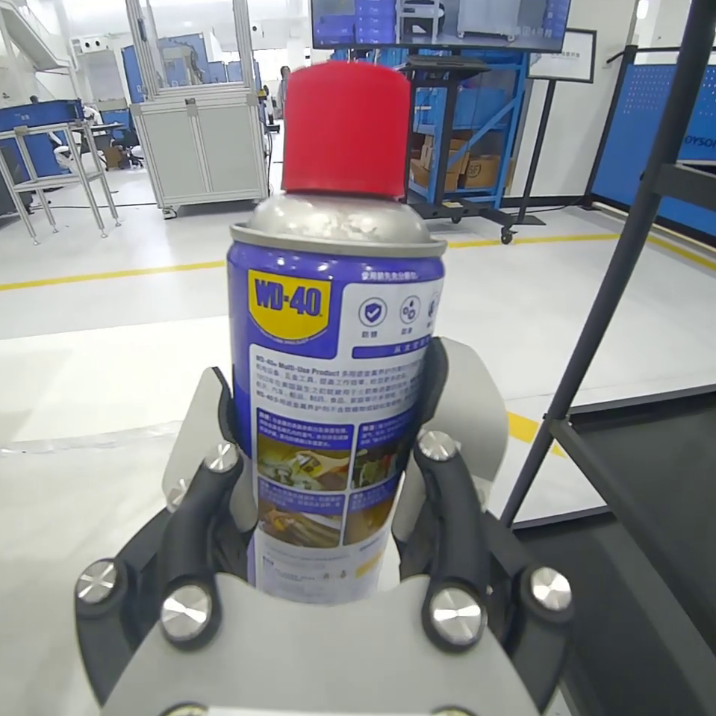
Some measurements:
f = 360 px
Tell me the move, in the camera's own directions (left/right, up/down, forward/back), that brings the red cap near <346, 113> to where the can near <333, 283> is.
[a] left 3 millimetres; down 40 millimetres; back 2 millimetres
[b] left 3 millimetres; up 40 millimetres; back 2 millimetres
a
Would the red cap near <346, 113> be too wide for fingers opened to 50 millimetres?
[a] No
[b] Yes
a
